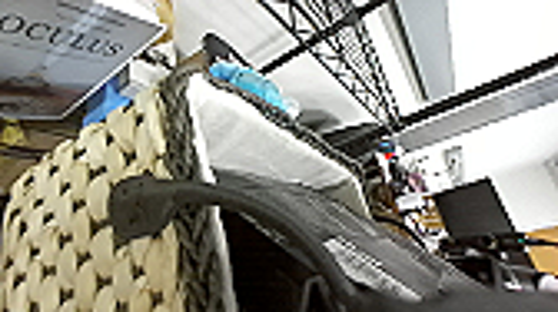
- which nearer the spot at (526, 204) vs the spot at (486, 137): the spot at (486, 137)
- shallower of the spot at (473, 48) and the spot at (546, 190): the spot at (473, 48)
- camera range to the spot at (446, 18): 0.88m
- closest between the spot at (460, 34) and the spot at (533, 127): the spot at (460, 34)
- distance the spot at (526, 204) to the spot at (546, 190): 0.27m
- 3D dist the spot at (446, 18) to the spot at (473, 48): 0.25m
